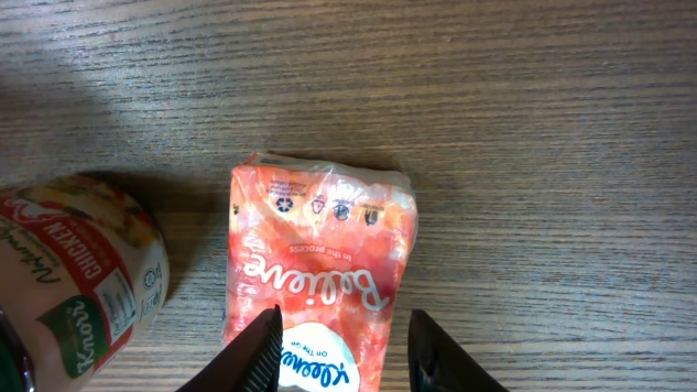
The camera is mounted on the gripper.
Between the spot at (97, 333) and the spot at (470, 84), how far is it (millimeters)? Roughly is fine. Number only.
Answer:
129
Find the depth of the spot at (574, 174). I need it in millimeters. Roughly is fine. Number only.
Answer:
116
Is it the case that the spot at (97, 333) is closer to the camera than the spot at (133, 43)? Yes or no?
Answer:
yes
How far off is the spot at (339, 98) from whoever took this picture (millimeters)? Roughly is fine. Number only.
Answer:
116
Give me the range from the camera to the spot at (172, 207). I need it in millimeters. Roughly is fine. Number only.
Answer:
131
Please verify whether the lens is less than 68 mm from the spot at (501, 94). Yes or no?
Answer:
no
